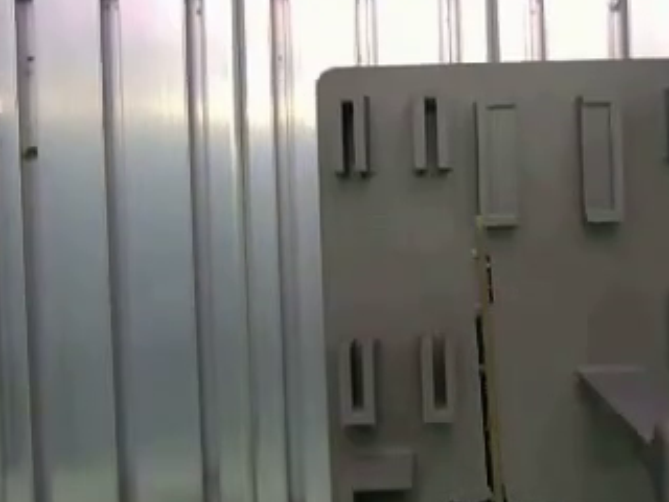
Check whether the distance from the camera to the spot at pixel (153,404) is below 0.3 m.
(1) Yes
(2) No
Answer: (2) No
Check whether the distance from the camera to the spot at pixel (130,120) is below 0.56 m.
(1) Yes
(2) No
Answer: (1) Yes
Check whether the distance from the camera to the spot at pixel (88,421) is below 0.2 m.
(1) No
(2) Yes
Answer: (1) No
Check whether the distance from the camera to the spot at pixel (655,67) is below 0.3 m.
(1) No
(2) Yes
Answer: (1) No
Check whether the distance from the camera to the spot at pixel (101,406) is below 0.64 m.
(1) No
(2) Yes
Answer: (2) Yes
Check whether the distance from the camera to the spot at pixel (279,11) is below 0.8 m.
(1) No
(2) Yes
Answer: (2) Yes
